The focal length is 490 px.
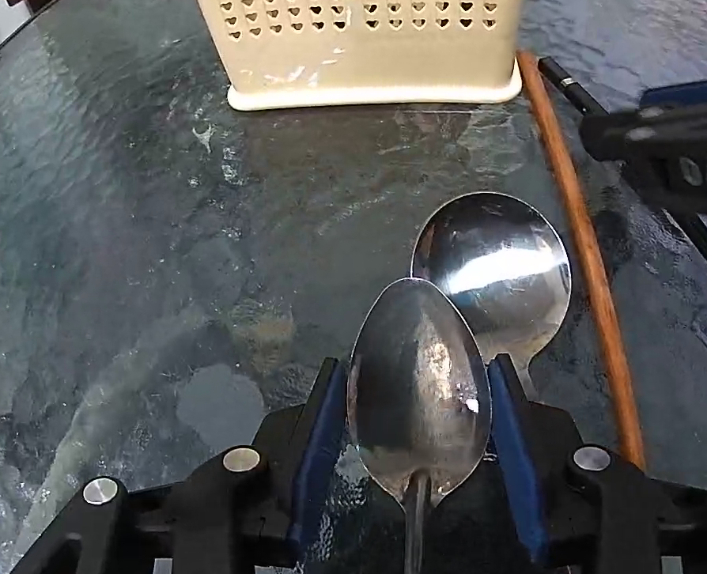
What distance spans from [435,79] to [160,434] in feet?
0.550

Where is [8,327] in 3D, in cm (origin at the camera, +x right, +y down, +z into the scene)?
(-14.7, 2.1, 16.7)

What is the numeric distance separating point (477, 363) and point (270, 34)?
149 mm

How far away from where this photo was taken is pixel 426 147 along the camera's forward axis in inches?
7.14

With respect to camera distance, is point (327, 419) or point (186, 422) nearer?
point (327, 419)

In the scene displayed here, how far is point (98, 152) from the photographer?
216 millimetres

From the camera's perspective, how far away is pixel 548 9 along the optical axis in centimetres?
23.3

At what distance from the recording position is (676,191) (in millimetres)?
85

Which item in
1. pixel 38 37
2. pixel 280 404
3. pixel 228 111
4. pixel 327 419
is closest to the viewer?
pixel 327 419

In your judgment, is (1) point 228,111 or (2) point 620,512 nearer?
(2) point 620,512

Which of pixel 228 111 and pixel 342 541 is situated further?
pixel 228 111

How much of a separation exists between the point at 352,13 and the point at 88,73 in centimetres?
21.3

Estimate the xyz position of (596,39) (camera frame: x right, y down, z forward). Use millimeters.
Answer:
(128, -133, 212)

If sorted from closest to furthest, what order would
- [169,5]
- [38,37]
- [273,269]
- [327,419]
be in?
[327,419] → [273,269] → [169,5] → [38,37]

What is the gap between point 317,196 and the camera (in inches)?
6.93

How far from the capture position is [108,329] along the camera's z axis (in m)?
0.159

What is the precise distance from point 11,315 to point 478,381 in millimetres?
187

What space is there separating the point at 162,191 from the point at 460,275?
13.2 centimetres

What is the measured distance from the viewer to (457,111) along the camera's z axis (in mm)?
191

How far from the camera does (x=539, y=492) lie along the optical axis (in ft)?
0.234

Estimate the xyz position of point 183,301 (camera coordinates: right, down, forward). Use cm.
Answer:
(-5.9, 0.6, 16.0)

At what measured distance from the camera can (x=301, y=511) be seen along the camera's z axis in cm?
7.4

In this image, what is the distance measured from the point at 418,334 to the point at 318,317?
4.7cm
